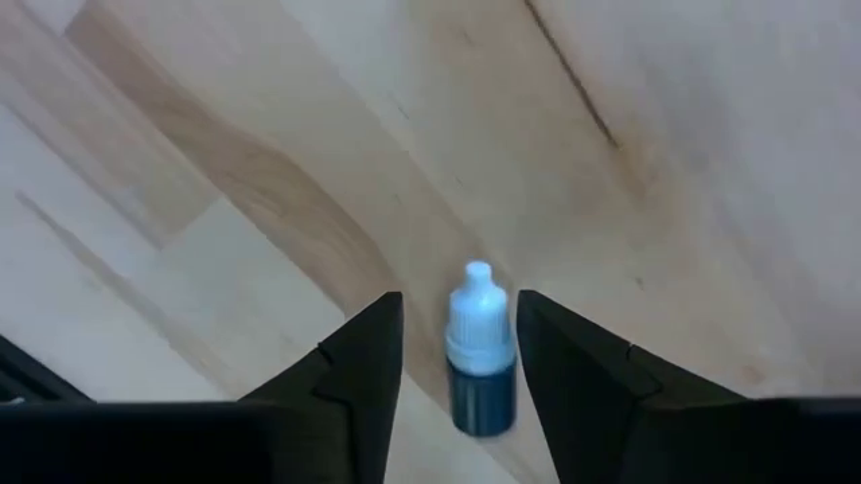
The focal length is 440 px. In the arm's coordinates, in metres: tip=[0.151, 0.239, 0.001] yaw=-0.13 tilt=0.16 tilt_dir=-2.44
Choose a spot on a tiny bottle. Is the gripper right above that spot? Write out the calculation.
Tiny bottle: pixel (480, 362)
Where the gripper would land: (471, 314)
Error right in the picture ≈ 0.002 m
Error up in the picture ≈ -0.011 m
Picture right, in the arm's axes = (cos(yaw), sin(yaw)) = (cos(-0.13), sin(-0.13)) = (0.992, -0.130)
Picture up, in the arm's axes = (-sin(yaw), cos(yaw)) = (0.130, 0.992)
Move = error right · picture right + error up · picture up = 0.002 · (0.992, -0.130) + (-0.011) · (0.130, 0.992) = (0.001, -0.011) m
New position = tip + move = (0.151, 0.239) + (0.001, -0.011) = (0.152, 0.228) m
Length of the move = √(0.001² + (-0.011)²) = 0.011 m
Lined up (within 0.02 m)? 0.011 < 0.02, so yes
